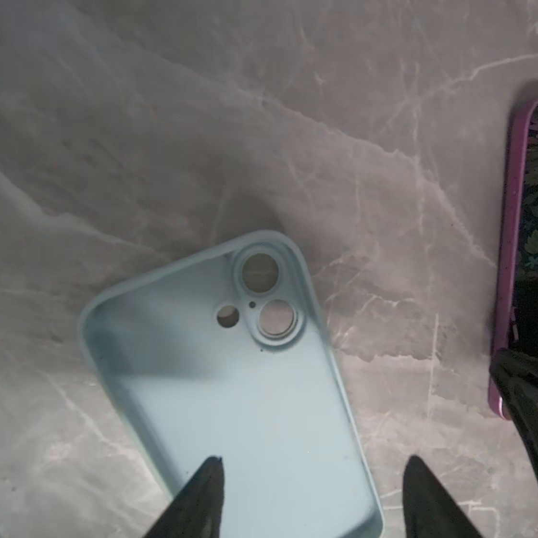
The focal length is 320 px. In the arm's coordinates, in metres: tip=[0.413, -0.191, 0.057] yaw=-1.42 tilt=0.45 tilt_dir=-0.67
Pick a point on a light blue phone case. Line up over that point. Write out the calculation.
Light blue phone case: pixel (242, 390)
Going straight down, the gripper lands at: (278, 406)
Gap right in the picture ≈ -0.014 m
Gap up in the picture ≈ 0.009 m
Picture right, in the arm's axes = (cos(yaw), sin(yaw)) = (cos(-1.42), sin(-1.42)) = (0.150, -0.989)
Picture up, in the arm's axes = (-sin(yaw), cos(yaw)) = (0.989, 0.150)
Move = gap right × picture right + gap up × picture up = -0.014 × (0.150, -0.989) + 0.009 × (0.989, 0.150) = (0.007, 0.015) m
Goal = tip + move = (0.413, -0.191) + (0.007, 0.015) = (0.420, -0.176) m
Length of the move = √(0.007² + 0.015²) = 0.017 m
Lined up to begin with (within 0.02 m)? 0.017 < 0.02, so yes
